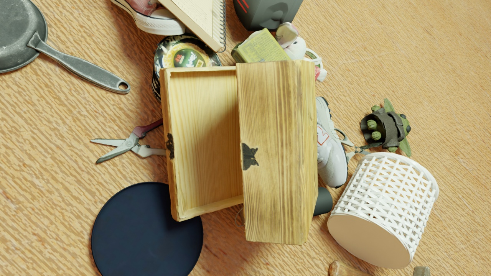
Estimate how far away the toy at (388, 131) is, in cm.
97.4
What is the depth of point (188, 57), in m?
0.664
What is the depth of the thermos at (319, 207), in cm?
75.9
